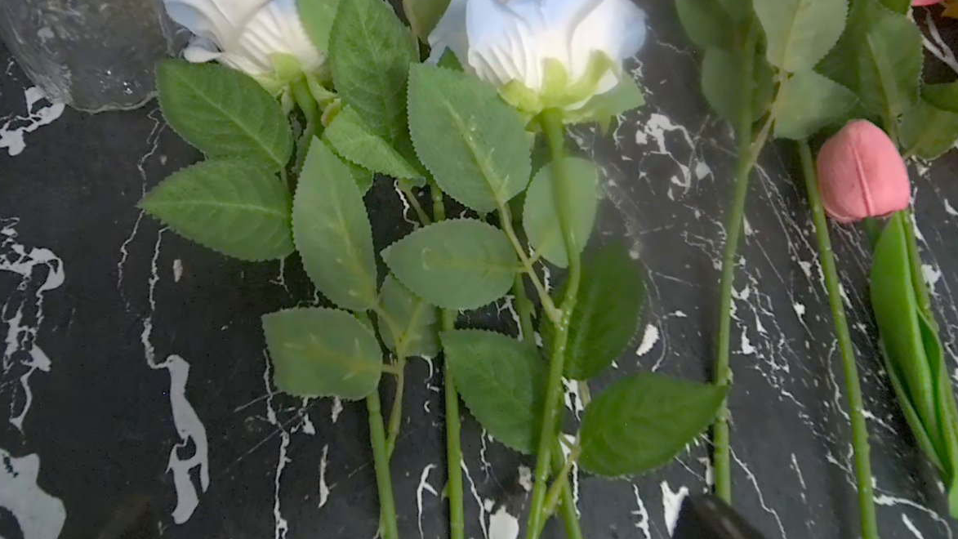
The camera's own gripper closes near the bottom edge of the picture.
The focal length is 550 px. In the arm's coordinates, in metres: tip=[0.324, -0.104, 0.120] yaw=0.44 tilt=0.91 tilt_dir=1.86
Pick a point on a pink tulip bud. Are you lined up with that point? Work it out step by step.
Pink tulip bud: pixel (865, 187)
Spot straight below the gripper: (362, 503)
Error right in the picture ≈ 0.225 m
Error up in the picture ≈ 0.124 m
Picture right, in the arm's axes = (cos(yaw), sin(yaw)) = (cos(0.44), sin(0.44)) = (0.905, 0.426)
Picture up, in the arm's axes = (-sin(yaw), cos(yaw)) = (-0.426, 0.905)
Move = error right · picture right + error up · picture up = 0.225 · (0.905, 0.426) + 0.124 · (-0.426, 0.905) = (0.151, 0.208) m
Target = tip + move = (0.324, -0.104) + (0.151, 0.208) = (0.475, 0.104) m
Length of the move = √(0.151² + 0.208²) = 0.257 m
Lined up (within 0.02 m)? 0.257 ≥ 0.02, so no
